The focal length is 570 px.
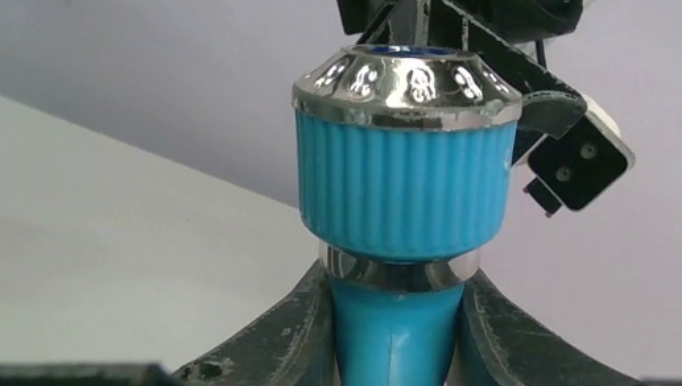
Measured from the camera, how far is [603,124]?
278mm

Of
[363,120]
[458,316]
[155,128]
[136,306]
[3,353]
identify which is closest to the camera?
[363,120]

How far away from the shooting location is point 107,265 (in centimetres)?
57.6

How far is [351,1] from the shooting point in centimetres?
34.3

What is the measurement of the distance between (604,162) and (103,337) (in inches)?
16.96

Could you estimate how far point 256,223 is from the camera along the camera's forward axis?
0.825 metres

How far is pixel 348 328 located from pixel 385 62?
4.6cm

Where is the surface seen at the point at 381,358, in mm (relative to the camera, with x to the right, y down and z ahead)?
(7, 28, 95)

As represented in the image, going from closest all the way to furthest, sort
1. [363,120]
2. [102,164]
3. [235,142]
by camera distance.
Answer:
[363,120]
[102,164]
[235,142]

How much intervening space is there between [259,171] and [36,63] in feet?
1.119

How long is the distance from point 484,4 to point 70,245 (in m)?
0.446

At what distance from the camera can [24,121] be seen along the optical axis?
2.131 feet

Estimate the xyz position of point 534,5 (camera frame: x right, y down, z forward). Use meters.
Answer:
(0.107, -0.103, 0.302)

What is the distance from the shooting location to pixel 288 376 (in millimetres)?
74

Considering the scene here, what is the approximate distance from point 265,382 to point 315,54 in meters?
0.786

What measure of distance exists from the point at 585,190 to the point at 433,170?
9.18 inches

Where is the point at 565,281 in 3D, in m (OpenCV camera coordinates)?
(0.321, 0.127, 0.784)

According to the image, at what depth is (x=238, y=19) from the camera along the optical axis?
751 millimetres

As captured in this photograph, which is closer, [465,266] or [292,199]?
[465,266]

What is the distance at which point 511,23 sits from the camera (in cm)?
30.8

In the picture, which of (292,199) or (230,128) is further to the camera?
(292,199)

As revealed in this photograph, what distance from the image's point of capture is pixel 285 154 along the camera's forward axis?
931 mm

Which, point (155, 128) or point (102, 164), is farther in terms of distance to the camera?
point (155, 128)
